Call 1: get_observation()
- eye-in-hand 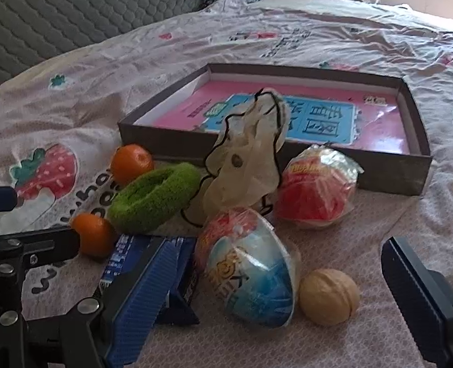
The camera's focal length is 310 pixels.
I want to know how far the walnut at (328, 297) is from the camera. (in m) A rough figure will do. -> 0.15 m
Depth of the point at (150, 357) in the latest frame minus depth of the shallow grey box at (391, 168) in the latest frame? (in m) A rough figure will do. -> -0.07 m
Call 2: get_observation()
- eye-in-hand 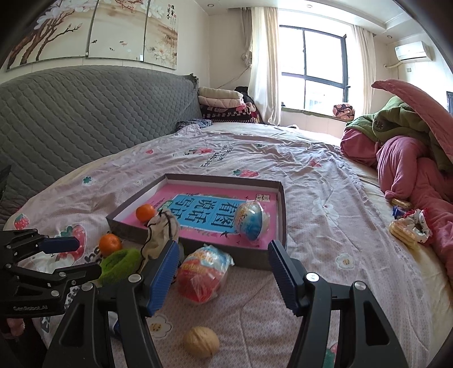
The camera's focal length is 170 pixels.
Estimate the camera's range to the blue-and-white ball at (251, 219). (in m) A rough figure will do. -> 0.23 m
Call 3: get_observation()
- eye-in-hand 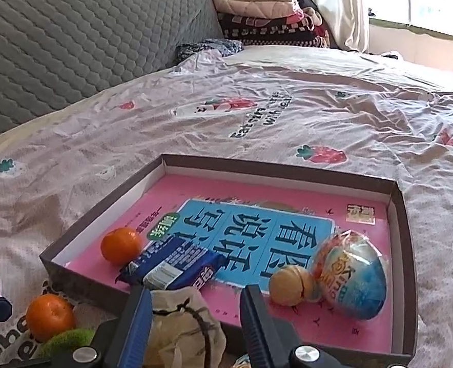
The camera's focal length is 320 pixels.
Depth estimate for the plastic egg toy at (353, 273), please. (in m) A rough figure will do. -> 0.19 m
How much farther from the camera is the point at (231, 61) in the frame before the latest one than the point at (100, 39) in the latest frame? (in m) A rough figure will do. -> 1.24 m
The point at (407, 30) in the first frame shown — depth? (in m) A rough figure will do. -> 0.72 m
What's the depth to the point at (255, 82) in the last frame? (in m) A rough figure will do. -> 0.81 m
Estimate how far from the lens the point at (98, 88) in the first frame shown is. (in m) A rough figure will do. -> 0.46 m
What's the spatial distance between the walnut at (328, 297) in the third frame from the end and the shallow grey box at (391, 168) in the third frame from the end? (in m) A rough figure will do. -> 0.13 m
